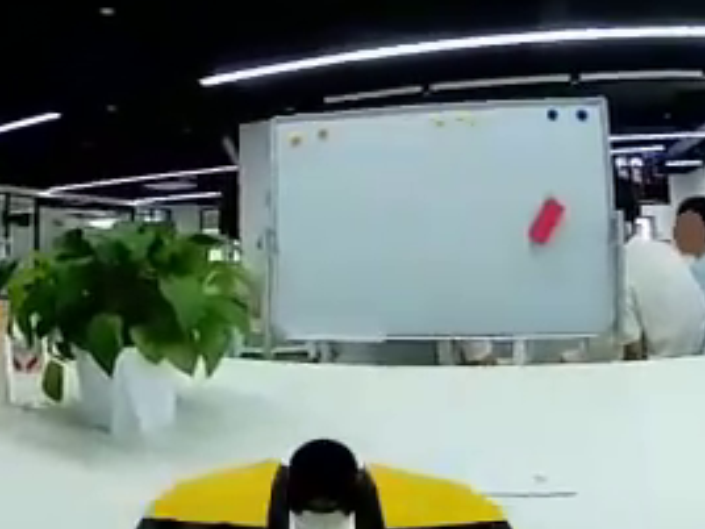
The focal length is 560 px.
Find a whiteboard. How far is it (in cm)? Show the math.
Location: (403, 206)
Edges: (439, 110), (444, 336)
Apparent span = √((444 - 439)² + (336 - 110)²) = 226 px
Actual span ≈ 57.6 cm
Depth = focal length · actual span / apparent span = 560 · 57.6 / 226 = 142.7 cm
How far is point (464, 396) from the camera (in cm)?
88.9
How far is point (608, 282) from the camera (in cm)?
121.4
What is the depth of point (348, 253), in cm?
144.1
